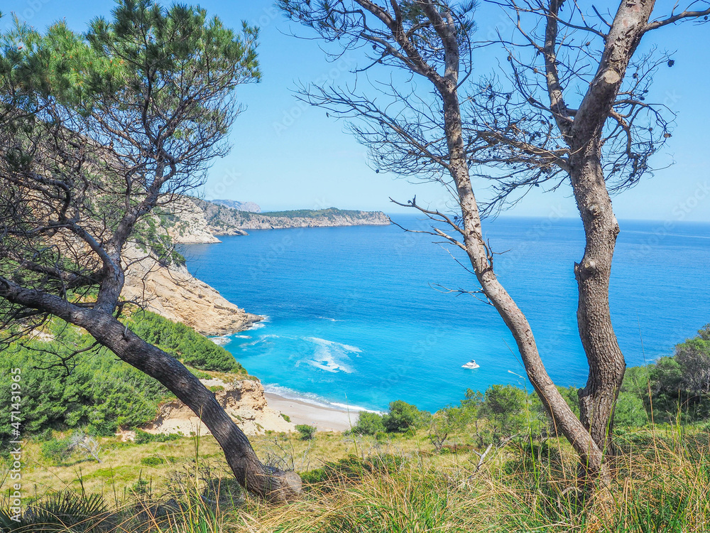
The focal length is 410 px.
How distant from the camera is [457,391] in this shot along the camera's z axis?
29.1m

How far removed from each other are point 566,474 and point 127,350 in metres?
3.70

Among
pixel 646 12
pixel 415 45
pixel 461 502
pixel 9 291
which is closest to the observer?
pixel 461 502

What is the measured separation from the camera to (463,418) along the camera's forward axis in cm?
1700

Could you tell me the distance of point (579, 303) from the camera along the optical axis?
12.0ft

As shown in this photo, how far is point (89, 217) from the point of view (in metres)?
4.68

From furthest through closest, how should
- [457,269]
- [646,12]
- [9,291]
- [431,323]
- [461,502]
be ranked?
[457,269]
[431,323]
[9,291]
[646,12]
[461,502]

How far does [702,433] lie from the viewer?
292 cm

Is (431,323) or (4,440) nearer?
(4,440)

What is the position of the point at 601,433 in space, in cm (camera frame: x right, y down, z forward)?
(208, 141, 344)

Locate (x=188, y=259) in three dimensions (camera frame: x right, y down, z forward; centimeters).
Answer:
(-316, -13, 774)

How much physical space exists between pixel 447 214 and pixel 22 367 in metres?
13.6

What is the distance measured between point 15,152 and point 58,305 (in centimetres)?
166

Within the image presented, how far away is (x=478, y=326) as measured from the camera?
139 feet

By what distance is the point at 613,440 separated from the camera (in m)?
3.33

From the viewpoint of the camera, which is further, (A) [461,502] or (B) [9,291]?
(B) [9,291]

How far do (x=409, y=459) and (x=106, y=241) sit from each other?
394 cm

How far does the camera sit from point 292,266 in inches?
2867

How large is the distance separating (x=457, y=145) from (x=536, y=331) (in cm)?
3779

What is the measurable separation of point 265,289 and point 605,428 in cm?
5373

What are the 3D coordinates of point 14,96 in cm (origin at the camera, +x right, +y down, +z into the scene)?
(-327, -163, 391)

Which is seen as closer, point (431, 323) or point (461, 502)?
point (461, 502)

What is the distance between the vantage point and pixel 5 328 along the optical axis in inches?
180
